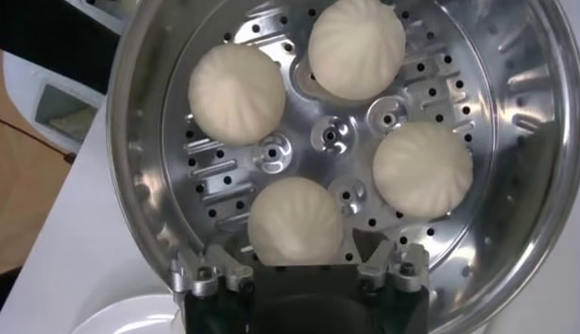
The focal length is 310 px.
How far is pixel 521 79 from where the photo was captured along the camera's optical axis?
0.717 ft

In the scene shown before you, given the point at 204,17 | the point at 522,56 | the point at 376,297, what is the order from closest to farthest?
the point at 376,297 → the point at 522,56 → the point at 204,17

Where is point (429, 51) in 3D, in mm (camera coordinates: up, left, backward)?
(95, -114, -256)

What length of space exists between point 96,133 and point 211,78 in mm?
280

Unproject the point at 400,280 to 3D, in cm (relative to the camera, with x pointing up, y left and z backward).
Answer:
(-5.3, -5.2, -14.5)

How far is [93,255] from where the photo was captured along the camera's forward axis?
409 millimetres

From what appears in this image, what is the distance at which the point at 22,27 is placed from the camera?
25.98 inches

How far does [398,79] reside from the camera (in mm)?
256

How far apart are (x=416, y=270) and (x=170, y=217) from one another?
181 mm

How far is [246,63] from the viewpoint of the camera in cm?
21.9

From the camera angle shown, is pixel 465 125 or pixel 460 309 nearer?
pixel 460 309

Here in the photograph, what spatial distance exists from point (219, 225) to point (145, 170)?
7.4 centimetres

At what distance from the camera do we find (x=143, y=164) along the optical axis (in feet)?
0.74

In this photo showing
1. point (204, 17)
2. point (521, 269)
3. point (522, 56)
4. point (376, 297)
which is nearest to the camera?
point (376, 297)

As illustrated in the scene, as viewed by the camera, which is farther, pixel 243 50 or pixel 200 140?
pixel 200 140

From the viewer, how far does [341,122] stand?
0.847 feet

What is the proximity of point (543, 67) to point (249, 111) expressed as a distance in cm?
19.4

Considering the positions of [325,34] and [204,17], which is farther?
[204,17]

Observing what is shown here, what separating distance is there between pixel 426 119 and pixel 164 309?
14.79 inches

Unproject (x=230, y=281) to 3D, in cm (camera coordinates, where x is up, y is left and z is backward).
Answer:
(-5.3, 2.8, -14.4)

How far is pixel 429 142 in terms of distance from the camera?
22.5 cm

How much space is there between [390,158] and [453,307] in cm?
10.8

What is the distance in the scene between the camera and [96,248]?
409mm
